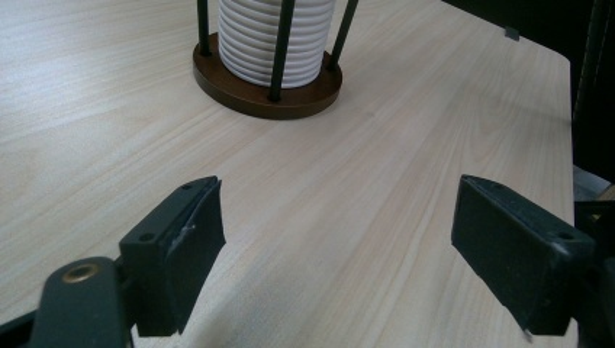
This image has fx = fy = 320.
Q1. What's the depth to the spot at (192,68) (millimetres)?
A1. The camera is 220mm from the spot at (192,68).

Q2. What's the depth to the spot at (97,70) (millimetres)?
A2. The camera is 196mm from the spot at (97,70).

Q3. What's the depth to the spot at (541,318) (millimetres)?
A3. The camera is 66mm from the spot at (541,318).

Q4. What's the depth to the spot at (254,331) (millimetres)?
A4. The camera is 118mm from the spot at (254,331).

